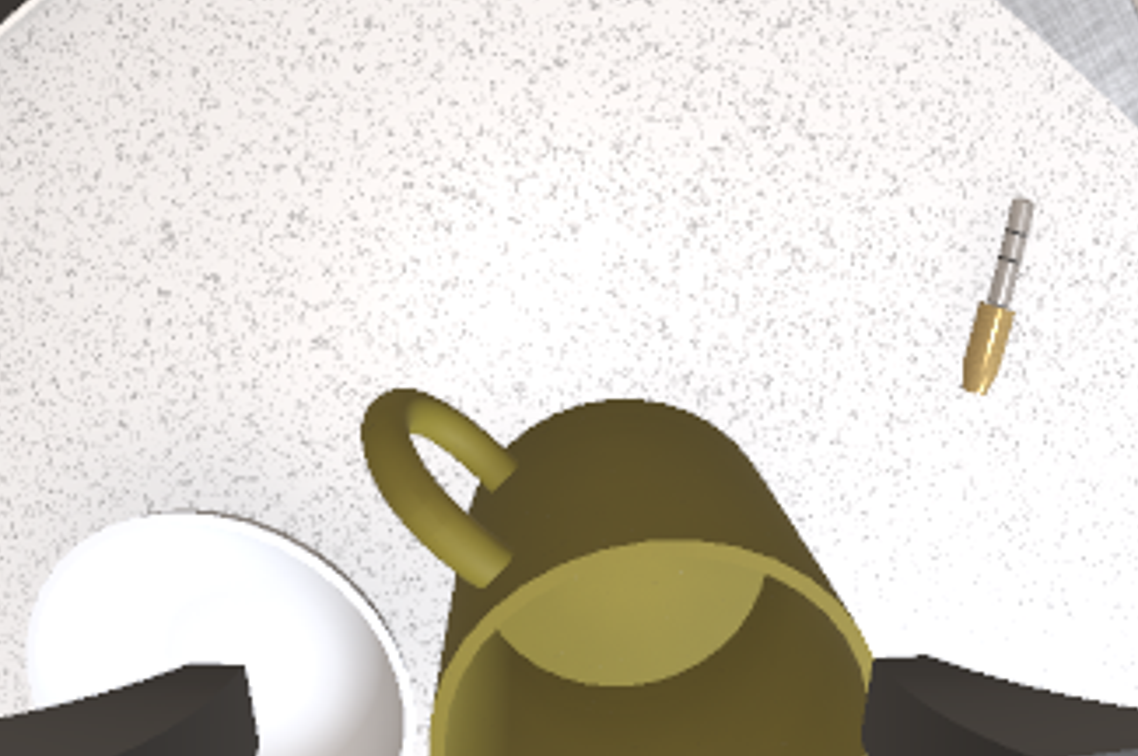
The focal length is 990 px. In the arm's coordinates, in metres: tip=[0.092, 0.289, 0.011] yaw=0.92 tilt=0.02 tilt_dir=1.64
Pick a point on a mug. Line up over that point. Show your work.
Mug: pixel (632, 670)
Spot straight below the gripper: (554, 576)
Offset right in the picture ≈ 0.023 m
Offset up in the picture ≈ -0.073 m
Picture right, in the arm's axes = (cos(yaw), sin(yaw)) = (cos(0.92), sin(0.92)) = (0.606, 0.796)
Picture up, in the arm's axes = (-sin(yaw), cos(yaw)) = (-0.796, 0.606)
Move = offset right × picture right + offset up × picture up = 0.023 × (0.606, 0.796) + (-0.073) × (-0.796, 0.606) = (0.072, -0.026) m
New position = tip + move = (0.092, 0.289) + (0.072, -0.026) = (0.164, 0.263) m
Distance to move = √(0.072² + (-0.026)²) = 0.077 m
Lined up before the move (within 0.02 m)? 0.077 ≥ 0.02, so no
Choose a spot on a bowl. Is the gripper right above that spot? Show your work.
Bowl: pixel (264, 624)
Spot straight below the gripper: (554, 576)
Offset right in the picture ≈ -0.081 m
Offset up in the picture ≈ -0.057 m
Picture right, in the arm's axes = (cos(yaw), sin(yaw)) = (cos(0.92), sin(0.92)) = (0.606, 0.796)
Picture up, in the arm's axes = (-sin(yaw), cos(yaw)) = (-0.796, 0.606)
Move = offset right × picture right + offset up × picture up = -0.081 × (0.606, 0.796) + (-0.057) × (-0.796, 0.606) = (-0.004, -0.099) m
New position = tip + move = (0.092, 0.289) + (-0.004, -0.099) = (0.088, 0.190) m
Distance to move = √((-0.004)² + (-0.099)²) = 0.099 m
Lined up (within 0.02 m)? 0.099 ≥ 0.02, so no
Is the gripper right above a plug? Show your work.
Plug: pixel (996, 306)
Spot straight below the gripper: (554, 576)
Offset right in the picture ≈ 0.119 m
Offset up in the picture ≈ 0.033 m
Picture right, in the arm's axes = (cos(yaw), sin(yaw)) = (cos(0.92), sin(0.92)) = (0.606, 0.796)
Picture up, in the arm's axes = (-sin(yaw), cos(yaw)) = (-0.796, 0.606)
Move = offset right × picture right + offset up × picture up = 0.119 × (0.606, 0.796) + 0.033 × (-0.796, 0.606) = (0.046, 0.115) m
New position = tip + move = (0.092, 0.289) + (0.046, 0.115) = (0.138, 0.404) m
Distance to move = √(0.046² + 0.115²) = 0.124 m
Lined up (within 0.02 m)? 0.124 ≥ 0.02, so no
